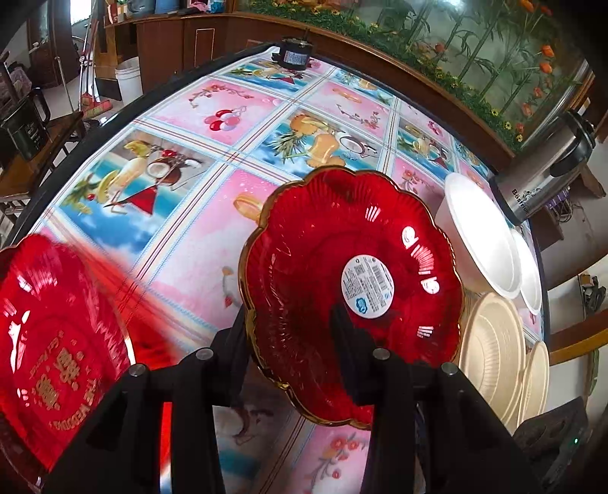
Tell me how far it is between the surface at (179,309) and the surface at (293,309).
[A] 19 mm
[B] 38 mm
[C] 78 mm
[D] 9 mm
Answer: C
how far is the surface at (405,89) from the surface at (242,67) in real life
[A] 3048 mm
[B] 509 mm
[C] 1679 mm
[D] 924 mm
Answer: D
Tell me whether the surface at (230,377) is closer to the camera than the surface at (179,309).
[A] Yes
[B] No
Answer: A
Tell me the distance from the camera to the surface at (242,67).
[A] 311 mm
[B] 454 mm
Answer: A
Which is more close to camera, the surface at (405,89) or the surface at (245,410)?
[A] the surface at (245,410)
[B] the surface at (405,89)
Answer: A
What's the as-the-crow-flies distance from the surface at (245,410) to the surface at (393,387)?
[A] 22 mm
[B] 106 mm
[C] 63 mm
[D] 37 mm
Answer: B
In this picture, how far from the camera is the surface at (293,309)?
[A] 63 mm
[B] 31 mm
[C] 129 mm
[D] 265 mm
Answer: C
